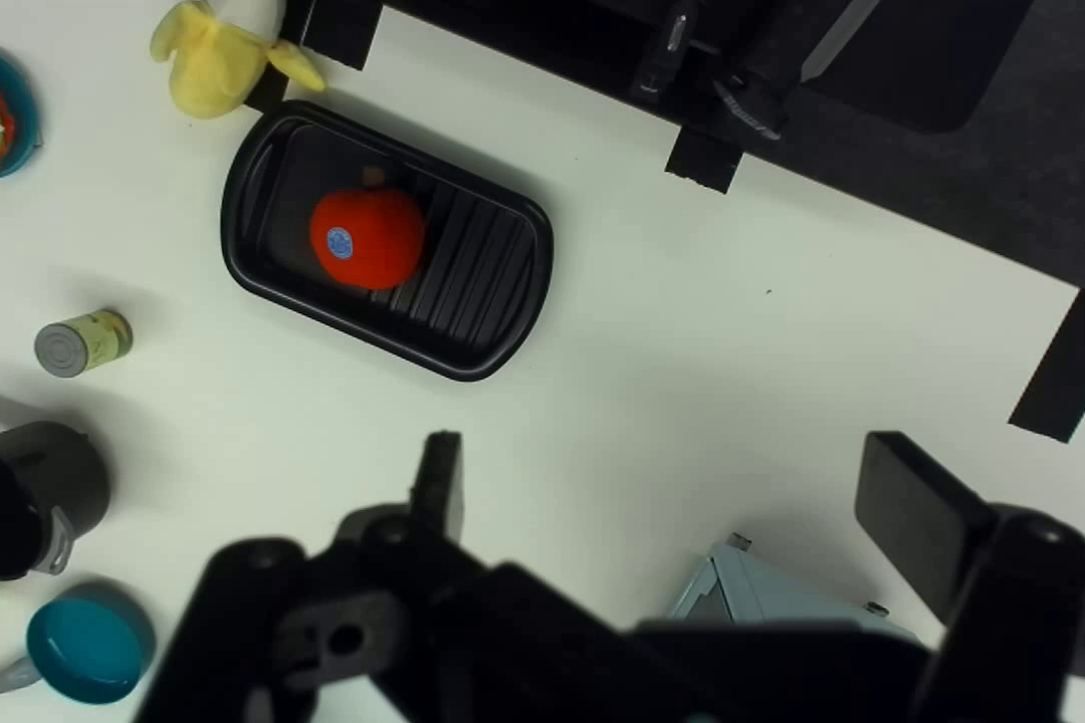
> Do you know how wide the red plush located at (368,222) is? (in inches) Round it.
3 inches
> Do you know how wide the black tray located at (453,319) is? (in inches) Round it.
6 inches
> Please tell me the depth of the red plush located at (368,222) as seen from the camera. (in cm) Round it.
51 centimetres
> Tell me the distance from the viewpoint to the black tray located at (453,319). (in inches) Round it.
23 inches
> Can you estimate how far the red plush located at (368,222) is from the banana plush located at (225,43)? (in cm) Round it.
16 centimetres
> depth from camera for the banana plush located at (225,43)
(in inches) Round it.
20 inches
